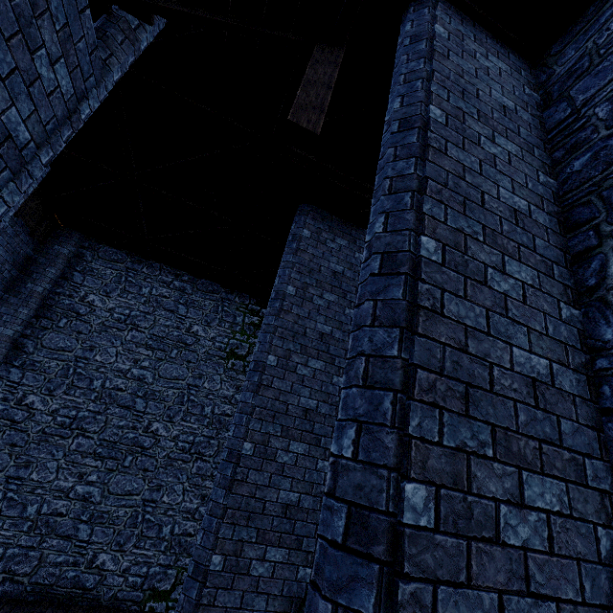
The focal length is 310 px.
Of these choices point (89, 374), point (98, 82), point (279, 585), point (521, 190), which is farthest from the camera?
point (89, 374)

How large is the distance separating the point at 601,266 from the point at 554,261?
308mm

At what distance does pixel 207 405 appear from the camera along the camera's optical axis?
34.8ft

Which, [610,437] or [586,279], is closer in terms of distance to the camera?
[610,437]

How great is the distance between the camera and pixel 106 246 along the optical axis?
36.8ft

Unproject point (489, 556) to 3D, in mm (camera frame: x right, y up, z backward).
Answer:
(884, -1203, -1478)

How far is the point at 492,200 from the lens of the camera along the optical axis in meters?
2.57

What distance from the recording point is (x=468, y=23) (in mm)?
3744

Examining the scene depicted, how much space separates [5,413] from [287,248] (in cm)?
937

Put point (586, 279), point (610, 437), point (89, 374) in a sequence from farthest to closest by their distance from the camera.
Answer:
point (89, 374), point (586, 279), point (610, 437)

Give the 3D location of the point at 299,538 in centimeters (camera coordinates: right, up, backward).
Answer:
(-11, -365, -481)

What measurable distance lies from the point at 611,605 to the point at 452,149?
3113 millimetres

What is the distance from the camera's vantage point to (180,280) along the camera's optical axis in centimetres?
1177

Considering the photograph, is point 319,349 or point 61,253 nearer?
point 319,349

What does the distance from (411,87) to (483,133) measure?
2.67 ft

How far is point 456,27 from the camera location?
11.7 feet

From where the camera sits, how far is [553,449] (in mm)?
1862

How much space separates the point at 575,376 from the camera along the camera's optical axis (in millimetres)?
2176

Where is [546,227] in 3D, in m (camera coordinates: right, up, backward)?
(2.15, 0.71, -2.74)

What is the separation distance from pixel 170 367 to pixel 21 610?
6411mm

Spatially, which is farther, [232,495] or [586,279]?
[232,495]

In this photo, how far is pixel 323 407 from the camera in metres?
5.68

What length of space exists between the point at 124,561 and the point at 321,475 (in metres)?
7.51
